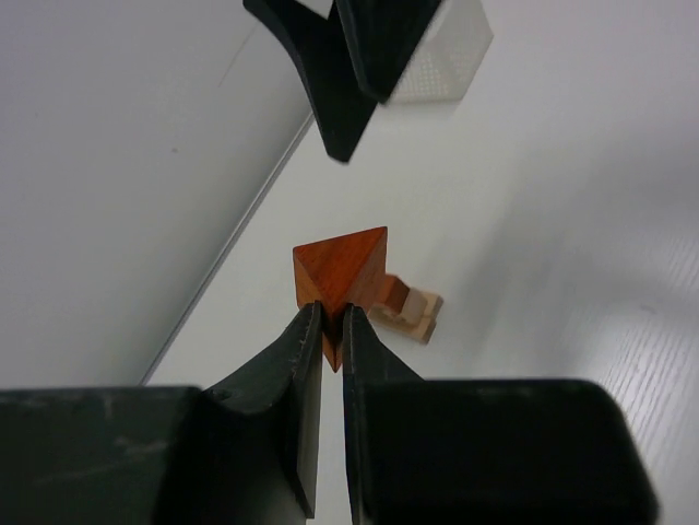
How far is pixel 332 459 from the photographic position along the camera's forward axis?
0.425 metres

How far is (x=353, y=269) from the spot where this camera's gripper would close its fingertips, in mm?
18

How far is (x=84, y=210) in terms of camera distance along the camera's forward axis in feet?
1.994

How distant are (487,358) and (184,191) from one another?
548 mm

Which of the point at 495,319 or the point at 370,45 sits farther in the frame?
the point at 495,319

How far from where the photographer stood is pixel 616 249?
1.226 ft

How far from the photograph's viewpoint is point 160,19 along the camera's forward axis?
2.024ft

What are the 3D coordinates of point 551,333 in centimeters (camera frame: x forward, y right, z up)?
(37.1, 17.2, -6.1)

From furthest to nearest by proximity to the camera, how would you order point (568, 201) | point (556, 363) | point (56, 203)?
point (56, 203), point (568, 201), point (556, 363)

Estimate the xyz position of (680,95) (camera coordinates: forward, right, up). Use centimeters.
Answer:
(40.8, 31.5, 16.1)

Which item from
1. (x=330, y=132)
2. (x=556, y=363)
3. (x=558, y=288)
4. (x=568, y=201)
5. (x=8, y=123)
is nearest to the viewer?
(x=330, y=132)

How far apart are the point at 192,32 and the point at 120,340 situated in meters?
0.498

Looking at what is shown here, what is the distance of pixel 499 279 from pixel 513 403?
0.410 meters

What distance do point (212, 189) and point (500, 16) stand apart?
52.3 centimetres

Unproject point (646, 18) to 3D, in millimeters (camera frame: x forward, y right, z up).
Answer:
(473, 326, 273)

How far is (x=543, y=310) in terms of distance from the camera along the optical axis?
0.384m

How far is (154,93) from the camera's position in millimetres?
636

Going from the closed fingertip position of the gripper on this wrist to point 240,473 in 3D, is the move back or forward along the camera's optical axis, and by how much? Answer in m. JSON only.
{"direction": "back", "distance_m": 0.099}

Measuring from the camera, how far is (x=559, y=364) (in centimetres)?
35.6

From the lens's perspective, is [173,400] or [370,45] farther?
[370,45]

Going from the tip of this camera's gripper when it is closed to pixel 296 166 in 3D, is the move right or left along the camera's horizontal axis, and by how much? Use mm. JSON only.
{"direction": "left", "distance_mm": 88}

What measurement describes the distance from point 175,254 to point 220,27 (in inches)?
14.70

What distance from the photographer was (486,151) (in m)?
0.506

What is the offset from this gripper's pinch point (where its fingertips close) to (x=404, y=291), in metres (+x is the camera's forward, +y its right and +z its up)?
(0.263, 0.056, -0.009)

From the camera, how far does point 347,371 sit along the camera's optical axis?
0.090 m

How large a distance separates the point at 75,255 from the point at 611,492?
0.719 meters

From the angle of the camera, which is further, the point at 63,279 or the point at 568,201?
the point at 63,279
